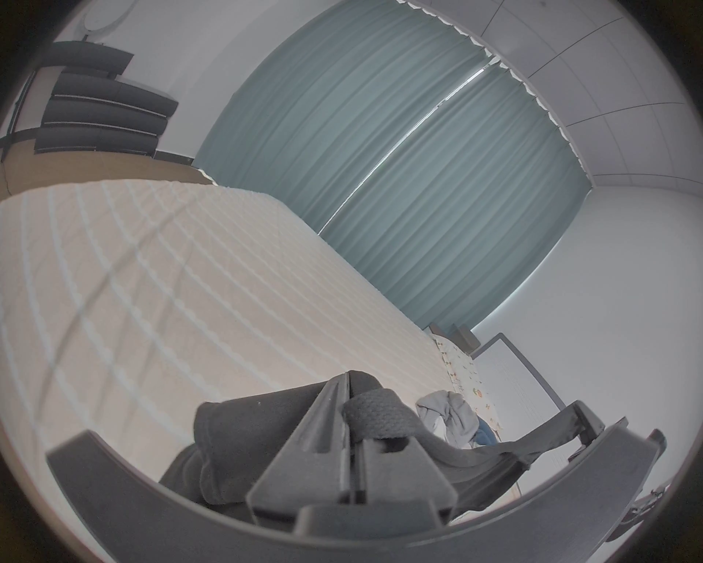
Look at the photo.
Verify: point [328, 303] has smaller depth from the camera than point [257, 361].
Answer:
no
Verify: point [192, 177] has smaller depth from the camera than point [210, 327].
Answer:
no
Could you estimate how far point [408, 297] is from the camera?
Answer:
1.65m
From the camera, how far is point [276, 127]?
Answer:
1.30m
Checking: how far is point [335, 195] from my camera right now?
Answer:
1.45m
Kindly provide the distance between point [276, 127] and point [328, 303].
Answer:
1.65m
